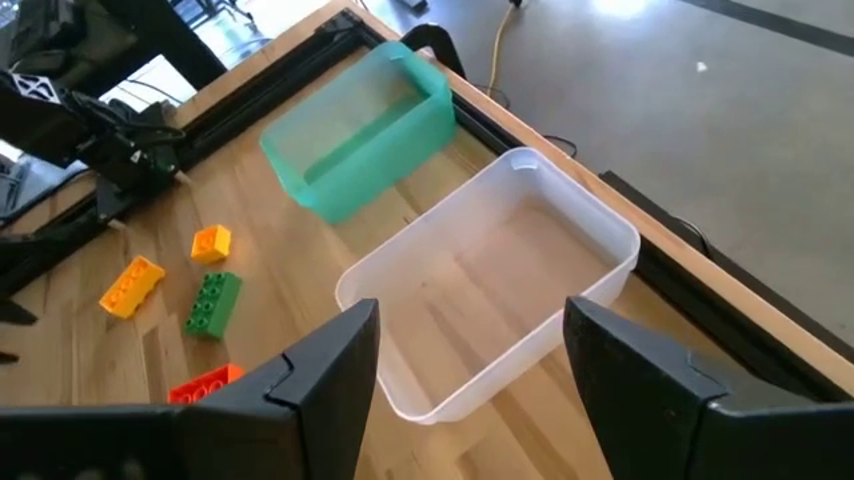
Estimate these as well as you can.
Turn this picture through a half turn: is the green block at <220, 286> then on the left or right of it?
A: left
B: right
B
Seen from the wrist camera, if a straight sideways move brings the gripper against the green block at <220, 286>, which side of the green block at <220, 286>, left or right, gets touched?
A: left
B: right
B
